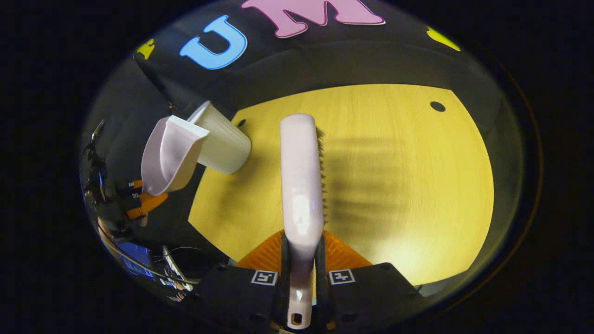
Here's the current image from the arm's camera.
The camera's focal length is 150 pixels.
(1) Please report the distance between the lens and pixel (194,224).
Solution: Around 20.1 inches.
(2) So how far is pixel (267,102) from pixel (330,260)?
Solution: Around 28.3 inches.
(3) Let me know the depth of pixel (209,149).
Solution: Around 14.6 inches.
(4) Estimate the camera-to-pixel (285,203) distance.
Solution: Around 4.6 inches.
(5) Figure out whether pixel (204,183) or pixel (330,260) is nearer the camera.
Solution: Pixel (330,260).
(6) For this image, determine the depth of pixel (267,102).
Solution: Around 24.7 inches.
